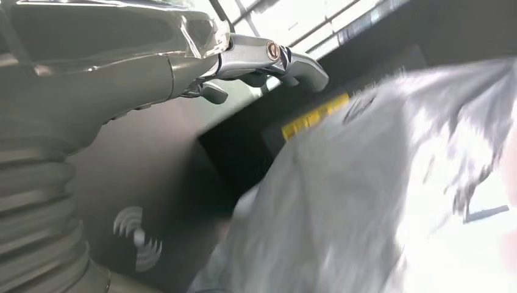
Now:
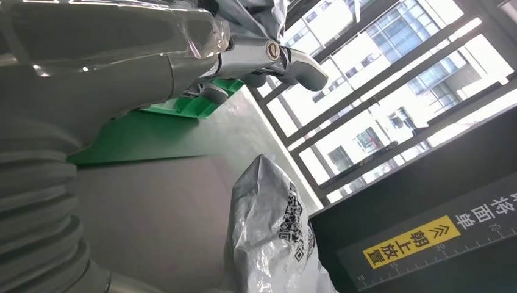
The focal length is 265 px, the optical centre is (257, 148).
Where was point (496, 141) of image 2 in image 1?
[397, 27]
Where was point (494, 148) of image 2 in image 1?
[395, 33]
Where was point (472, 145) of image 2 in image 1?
[379, 31]
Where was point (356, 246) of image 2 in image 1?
[279, 126]
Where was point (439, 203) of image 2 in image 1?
[346, 85]
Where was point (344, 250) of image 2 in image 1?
[269, 130]
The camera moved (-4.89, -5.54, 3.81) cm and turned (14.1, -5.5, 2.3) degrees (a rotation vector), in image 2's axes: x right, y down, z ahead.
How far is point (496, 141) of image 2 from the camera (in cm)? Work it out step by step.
In image 1: (397, 27)
Lens distortion: small
Corrected for the turn = (397, 27) rotated by (-14.1, 5.5, -2.3) degrees = (415, 89)
Parallax in x = 415 − 496 = -81 px
Pixels from centre = 415 − 257 = 158 px
Depth = (focal length × move right − pixels from centre × move ahead) / parallax = (265 × (-4.89) − 158 × 3.81) / (-81) = (-1295.85 − 601.98) / (-81) = -1897.83 / (-81) = 23.4 cm
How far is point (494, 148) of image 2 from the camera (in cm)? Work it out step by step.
In image 1: (395, 33)
Lens distortion: small
Corrected for the turn = (395, 33) rotated by (-14.1, 5.5, -2.3) degrees = (414, 95)
Parallax in x = 414 − 494 = -80 px
Pixels from centre = 414 − 257 = 157 px
Depth = (focal length × move right − pixels from centre × move ahead) / parallax = (265 × (-4.89) − 157 × 3.81) / (-80) = (-1295.85 − 598.17) / (-80) = -1894.02 / (-80) = 23.7 cm
